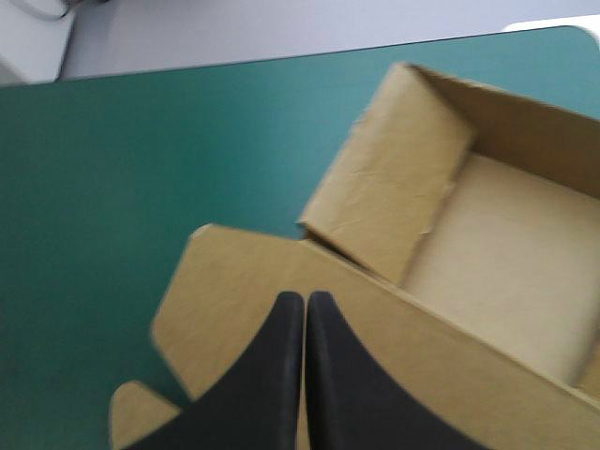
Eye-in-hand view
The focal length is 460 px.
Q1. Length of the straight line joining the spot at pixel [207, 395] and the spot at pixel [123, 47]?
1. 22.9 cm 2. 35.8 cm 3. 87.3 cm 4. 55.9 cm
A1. 3

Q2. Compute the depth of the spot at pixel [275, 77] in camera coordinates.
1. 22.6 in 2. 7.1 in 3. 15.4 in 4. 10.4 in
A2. 1

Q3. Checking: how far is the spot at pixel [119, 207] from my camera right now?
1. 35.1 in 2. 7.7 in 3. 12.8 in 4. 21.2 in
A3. 4

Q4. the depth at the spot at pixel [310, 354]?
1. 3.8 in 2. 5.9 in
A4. 1

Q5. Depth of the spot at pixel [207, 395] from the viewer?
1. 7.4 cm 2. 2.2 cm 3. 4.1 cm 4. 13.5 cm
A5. 1

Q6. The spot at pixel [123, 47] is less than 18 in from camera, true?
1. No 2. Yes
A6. 1

